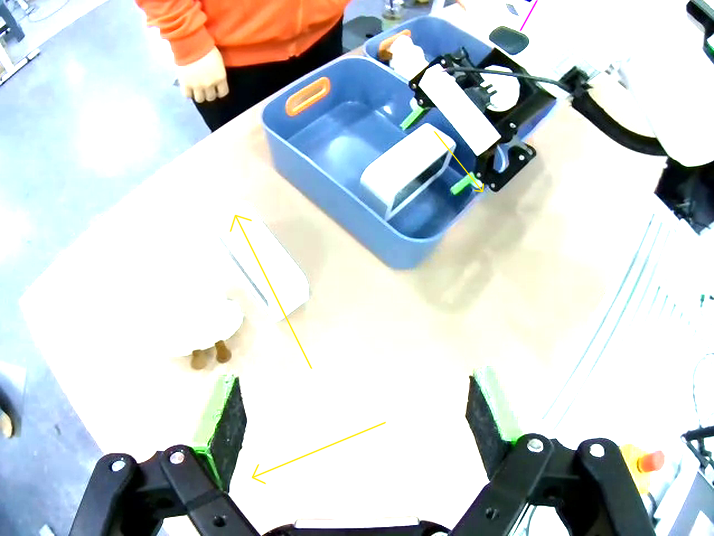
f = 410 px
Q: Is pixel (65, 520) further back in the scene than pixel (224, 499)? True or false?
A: True
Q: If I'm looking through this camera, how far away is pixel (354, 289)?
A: 0.497 m
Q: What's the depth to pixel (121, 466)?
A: 0.084 m
